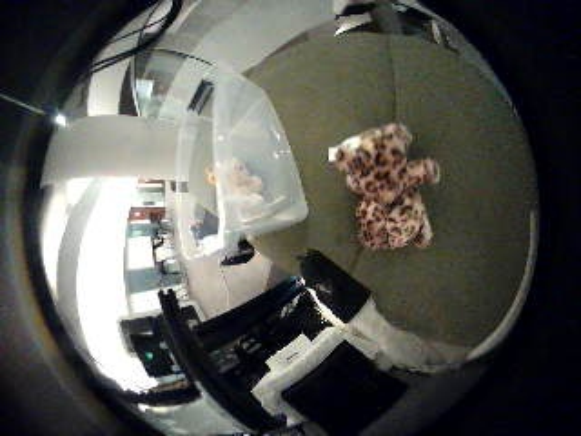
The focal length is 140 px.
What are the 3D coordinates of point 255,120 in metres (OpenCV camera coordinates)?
(-0.056, -0.159, 0.199)

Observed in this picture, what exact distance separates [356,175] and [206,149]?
497 millimetres

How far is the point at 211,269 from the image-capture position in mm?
1770

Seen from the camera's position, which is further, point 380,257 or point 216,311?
point 216,311

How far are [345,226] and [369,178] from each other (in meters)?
0.111

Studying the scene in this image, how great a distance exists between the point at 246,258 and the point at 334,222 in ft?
0.553

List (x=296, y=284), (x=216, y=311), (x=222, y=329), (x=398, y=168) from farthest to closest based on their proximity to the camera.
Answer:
1. (x=216, y=311)
2. (x=296, y=284)
3. (x=222, y=329)
4. (x=398, y=168)

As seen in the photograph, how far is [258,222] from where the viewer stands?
15.4 cm

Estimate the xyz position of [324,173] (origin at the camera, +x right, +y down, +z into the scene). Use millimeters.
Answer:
(69, -79, 253)

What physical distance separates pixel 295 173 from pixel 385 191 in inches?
6.55

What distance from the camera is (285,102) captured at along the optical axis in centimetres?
29.8

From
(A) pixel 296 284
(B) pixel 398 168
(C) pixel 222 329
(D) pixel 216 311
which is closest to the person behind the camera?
(B) pixel 398 168

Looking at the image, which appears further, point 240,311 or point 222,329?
point 240,311

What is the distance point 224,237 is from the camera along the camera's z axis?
0.392 feet

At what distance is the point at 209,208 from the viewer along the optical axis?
0.376m

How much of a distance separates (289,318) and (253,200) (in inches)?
19.59

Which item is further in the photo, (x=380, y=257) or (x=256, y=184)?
(x=380, y=257)

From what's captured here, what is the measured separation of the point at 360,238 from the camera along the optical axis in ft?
0.652

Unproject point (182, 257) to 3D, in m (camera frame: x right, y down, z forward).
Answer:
(-3.062, 1.227, 3.225)

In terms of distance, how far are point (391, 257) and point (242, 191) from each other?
0.797ft

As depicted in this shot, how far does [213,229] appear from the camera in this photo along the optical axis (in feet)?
1.183

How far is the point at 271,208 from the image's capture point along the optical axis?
0.568 ft

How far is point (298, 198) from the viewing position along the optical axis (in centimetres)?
24.0
